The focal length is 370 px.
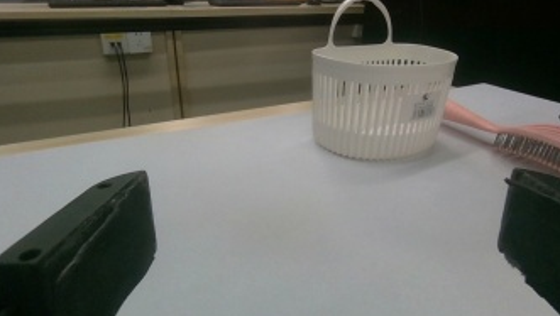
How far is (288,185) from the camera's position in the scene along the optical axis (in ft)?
1.096

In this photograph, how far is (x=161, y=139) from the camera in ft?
1.381

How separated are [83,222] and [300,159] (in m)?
0.315

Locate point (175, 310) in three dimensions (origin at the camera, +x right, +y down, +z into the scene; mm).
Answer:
(-59, 86, 208)

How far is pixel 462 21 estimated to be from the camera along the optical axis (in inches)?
47.89

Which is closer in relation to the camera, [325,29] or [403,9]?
[403,9]

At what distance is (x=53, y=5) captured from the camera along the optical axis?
1334mm

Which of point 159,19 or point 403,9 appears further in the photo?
point 403,9

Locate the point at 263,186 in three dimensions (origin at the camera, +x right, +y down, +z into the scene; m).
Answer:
(-0.015, 0.026, 0.330)

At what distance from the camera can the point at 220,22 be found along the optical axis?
146.4 cm

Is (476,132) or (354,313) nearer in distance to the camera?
(354,313)

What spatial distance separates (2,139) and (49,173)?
1.205 meters

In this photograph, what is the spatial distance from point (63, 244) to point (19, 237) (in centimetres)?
25.2

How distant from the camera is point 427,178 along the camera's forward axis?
0.347 metres

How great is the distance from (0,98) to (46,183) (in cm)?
118.3

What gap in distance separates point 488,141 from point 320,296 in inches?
12.82

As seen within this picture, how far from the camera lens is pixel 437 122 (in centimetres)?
38.5

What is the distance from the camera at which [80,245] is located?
0.218 feet

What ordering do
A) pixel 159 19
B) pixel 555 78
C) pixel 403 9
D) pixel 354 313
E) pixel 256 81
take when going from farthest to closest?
pixel 256 81, pixel 403 9, pixel 159 19, pixel 555 78, pixel 354 313

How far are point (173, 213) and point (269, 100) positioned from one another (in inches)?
58.22

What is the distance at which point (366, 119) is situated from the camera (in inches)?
14.03

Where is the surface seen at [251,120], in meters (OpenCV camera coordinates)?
(-0.036, -0.048, 0.473)

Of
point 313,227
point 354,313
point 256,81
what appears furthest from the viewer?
point 256,81
